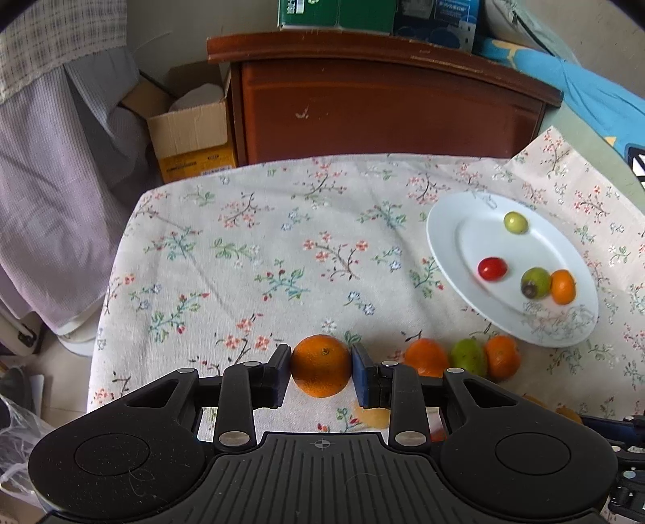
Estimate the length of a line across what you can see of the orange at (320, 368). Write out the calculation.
Physical size ~ 3.2 cm
Edges: (320, 334), (320, 398)
Size in pixels = 398 - 334 = 64 px
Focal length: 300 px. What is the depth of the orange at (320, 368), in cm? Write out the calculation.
Distance = focal length * physical size / size in pixels = 300 * 3.2 / 64 = 15.0 cm
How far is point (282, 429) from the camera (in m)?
0.154
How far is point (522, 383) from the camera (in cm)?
17.1
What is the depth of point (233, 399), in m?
0.078
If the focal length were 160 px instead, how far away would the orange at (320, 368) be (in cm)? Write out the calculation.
Distance = focal length * physical size / size in pixels = 160 * 3.2 / 64 = 8.0 cm
